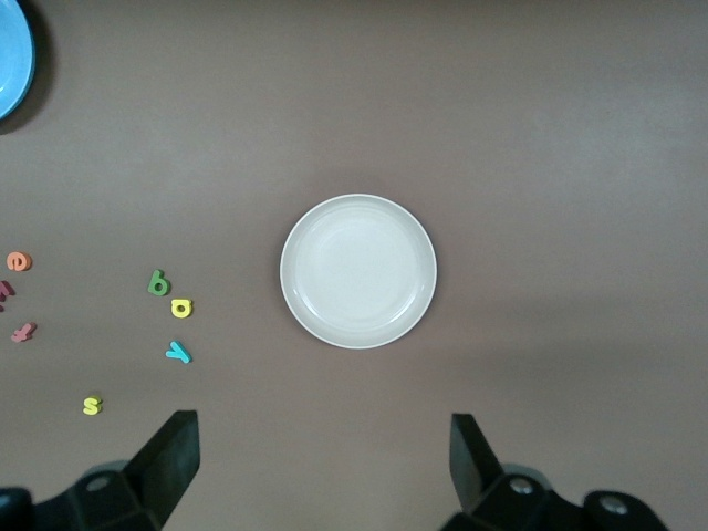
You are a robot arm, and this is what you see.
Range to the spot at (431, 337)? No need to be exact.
Depth: 58 cm.
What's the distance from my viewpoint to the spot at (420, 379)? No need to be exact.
I'd estimate 59 cm.
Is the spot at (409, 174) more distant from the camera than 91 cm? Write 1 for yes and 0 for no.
0
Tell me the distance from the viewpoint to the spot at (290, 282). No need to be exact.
It's 56 cm away.
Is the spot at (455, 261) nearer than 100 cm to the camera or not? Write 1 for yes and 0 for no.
1
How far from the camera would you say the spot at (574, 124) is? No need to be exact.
Looks like 54 cm.
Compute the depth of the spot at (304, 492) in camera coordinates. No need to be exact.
Somewhere near 61 cm.
